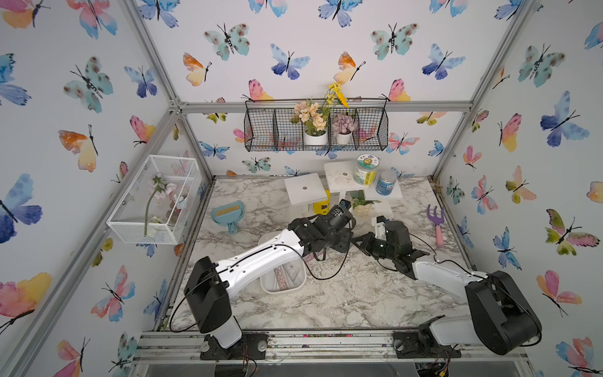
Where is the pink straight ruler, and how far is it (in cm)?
(281, 275), 90.4 cm
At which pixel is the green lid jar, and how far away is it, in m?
(365, 172), 0.841 m
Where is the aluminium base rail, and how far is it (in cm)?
(325, 346), 76.3 cm
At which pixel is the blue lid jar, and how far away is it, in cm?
(384, 185), 90.4 cm
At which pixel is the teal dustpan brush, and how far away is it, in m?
(227, 215), 1.064 m
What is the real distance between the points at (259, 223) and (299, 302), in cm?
38.6
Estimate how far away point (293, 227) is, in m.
0.544
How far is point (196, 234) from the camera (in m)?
1.032
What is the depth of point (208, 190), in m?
1.242
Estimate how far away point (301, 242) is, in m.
0.519
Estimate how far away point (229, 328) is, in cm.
57.6
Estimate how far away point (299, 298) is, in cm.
85.5
